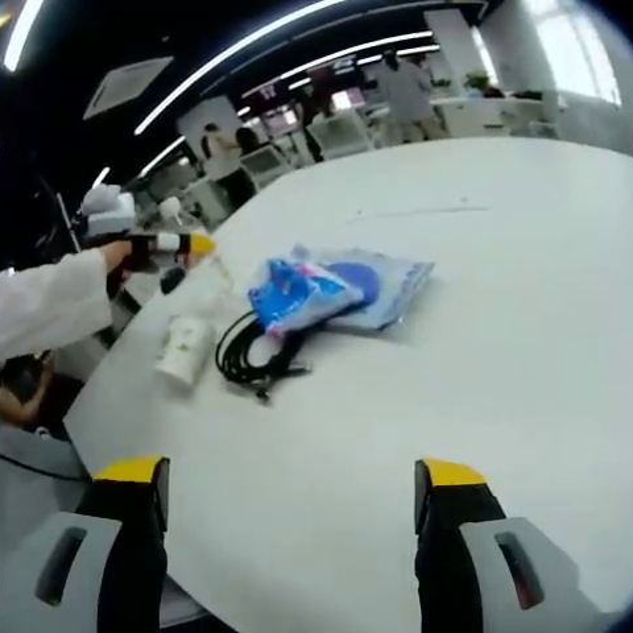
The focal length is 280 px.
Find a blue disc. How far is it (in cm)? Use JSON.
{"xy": [360, 276], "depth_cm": 32.2}
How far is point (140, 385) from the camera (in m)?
0.400
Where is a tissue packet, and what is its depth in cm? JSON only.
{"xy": [326, 296], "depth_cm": 26.5}
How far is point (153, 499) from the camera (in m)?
0.073
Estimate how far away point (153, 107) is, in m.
3.146
